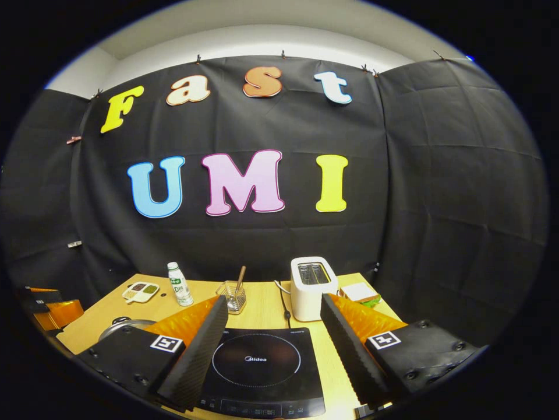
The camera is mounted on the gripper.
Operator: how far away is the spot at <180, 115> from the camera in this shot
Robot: 75.5 cm
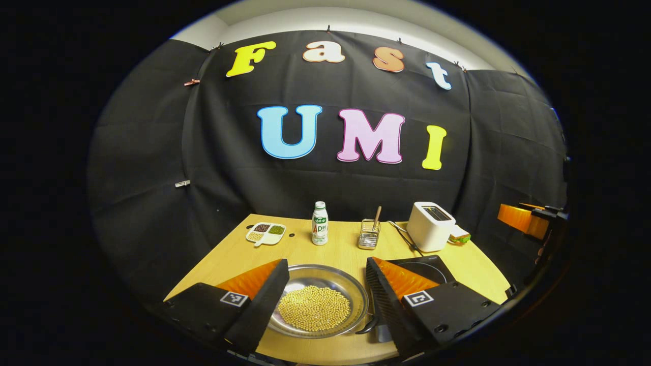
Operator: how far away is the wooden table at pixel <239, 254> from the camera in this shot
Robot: 51.6 cm
